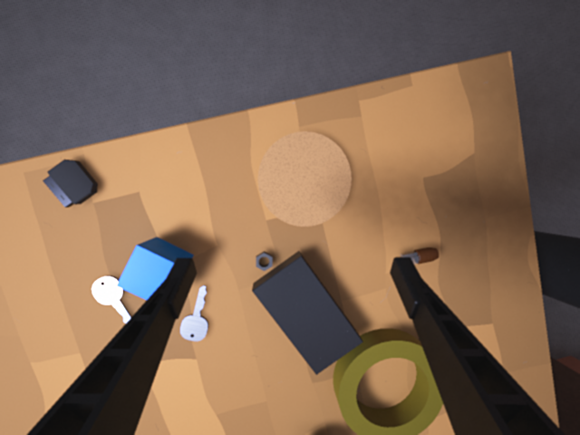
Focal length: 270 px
By my estimate, the cube near (149, 266) is 22 cm from the camera.
A straight line from the plug near (422, 255) to the coaster near (304, 178) would be 14 cm long.
The nut near (259, 265) and the box near (306, 313) sit about 6 cm from each other.
The key near (196, 320) lies at a distance from the cube near (149, 266) of about 8 cm.
The coaster near (304, 178) has a depth from the camera of 26 cm.
